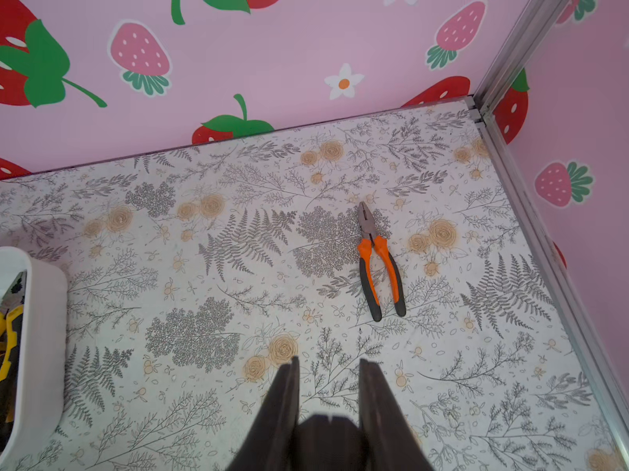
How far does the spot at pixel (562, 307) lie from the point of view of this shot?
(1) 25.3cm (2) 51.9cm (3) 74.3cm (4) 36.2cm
4

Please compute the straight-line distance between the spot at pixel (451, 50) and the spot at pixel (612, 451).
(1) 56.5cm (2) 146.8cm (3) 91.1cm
1

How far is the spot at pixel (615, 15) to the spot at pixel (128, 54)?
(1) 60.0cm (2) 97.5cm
1

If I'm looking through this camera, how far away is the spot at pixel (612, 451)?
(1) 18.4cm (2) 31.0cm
2

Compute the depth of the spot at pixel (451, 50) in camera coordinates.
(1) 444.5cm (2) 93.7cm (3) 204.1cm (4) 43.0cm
4

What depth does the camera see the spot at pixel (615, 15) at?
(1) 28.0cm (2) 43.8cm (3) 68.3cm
1

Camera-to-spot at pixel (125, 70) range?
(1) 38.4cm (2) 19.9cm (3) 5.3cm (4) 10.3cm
1

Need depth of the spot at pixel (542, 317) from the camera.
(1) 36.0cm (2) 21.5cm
1

